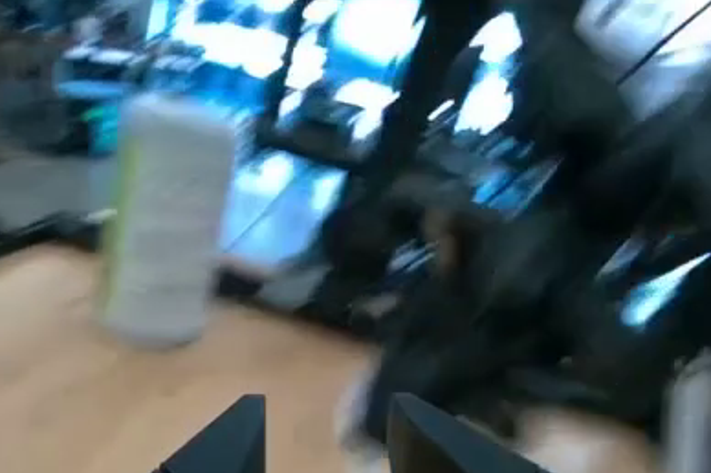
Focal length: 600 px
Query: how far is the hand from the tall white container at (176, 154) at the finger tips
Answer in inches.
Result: 16.2
